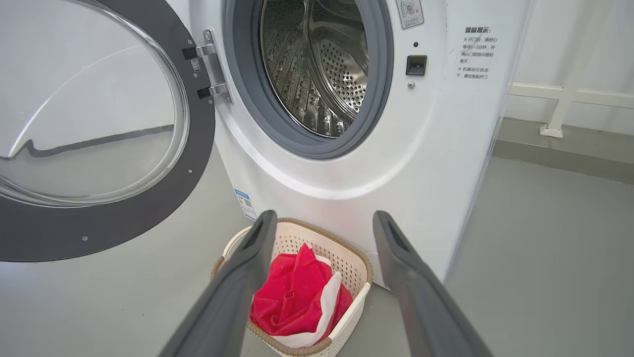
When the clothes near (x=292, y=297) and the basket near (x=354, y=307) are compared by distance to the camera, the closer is the basket.
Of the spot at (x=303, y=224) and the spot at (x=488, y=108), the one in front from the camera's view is the spot at (x=488, y=108).
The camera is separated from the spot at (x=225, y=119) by 576 millimeters.
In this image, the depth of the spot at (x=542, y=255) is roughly 588 millimeters.
